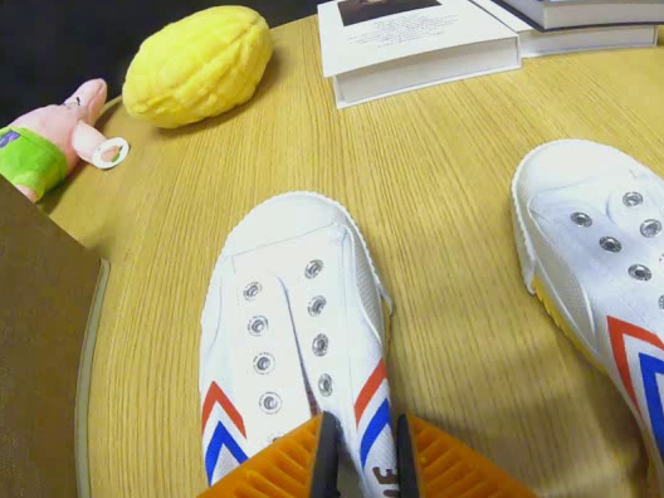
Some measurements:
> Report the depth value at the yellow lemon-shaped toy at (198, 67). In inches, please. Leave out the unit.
13.3
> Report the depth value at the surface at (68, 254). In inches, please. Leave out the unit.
10.5
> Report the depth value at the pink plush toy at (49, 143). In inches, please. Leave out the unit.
16.4
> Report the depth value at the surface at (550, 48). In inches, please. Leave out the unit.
11.5
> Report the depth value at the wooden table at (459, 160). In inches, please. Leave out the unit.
9.9
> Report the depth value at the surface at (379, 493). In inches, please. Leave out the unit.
4.3
